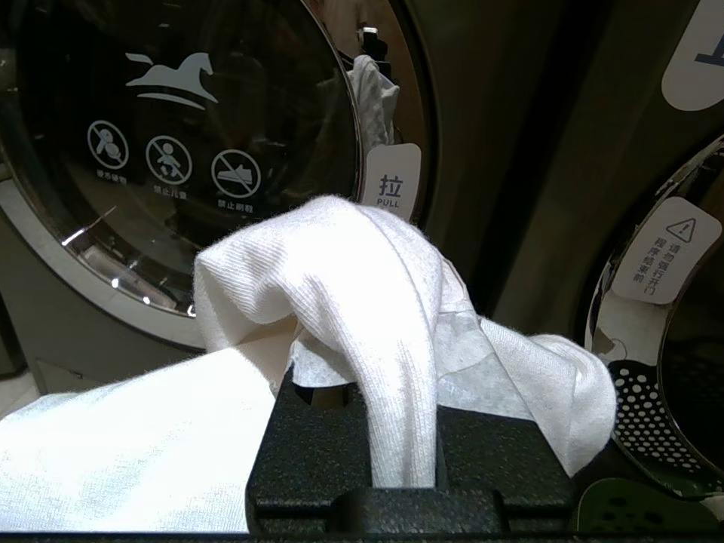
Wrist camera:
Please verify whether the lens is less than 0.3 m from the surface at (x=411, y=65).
No.

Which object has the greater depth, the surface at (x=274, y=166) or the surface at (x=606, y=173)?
surface at (x=274, y=166)

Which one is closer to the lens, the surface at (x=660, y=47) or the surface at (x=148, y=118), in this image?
surface at (x=660, y=47)

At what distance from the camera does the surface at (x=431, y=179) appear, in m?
0.464

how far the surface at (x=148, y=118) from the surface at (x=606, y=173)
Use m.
0.432

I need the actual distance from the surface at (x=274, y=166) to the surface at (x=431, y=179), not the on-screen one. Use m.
0.157

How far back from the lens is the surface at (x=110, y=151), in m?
0.516

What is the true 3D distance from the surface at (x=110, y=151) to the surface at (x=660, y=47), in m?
0.510

